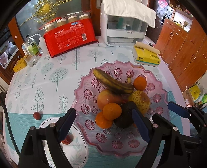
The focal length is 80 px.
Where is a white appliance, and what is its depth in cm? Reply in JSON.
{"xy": [125, 31], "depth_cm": 31.1}
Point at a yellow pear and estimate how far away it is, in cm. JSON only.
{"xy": [141, 99], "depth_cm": 18.9}
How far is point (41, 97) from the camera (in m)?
0.253
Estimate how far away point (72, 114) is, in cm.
10.1
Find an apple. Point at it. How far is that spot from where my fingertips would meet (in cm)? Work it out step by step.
Where the fingertips would meet: pixel (102, 108), depth: about 13.1 cm
Apple: pixel (107, 98), depth: about 19.0 cm
Ahead = object depth - fingertip depth = 19.0 - 13.1 = 5.9 cm
Right of the fingertips: about 1.2 cm
Down from the fingertips: about -0.9 cm
Total distance = sqrt(ahead^2 + right^2 + down^2) = sqrt(5.9^2 + 1.2^2 + (-0.9)^2) = 6.1 cm
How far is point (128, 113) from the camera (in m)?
0.165
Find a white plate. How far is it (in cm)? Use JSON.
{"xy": [77, 148], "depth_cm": 17.6}
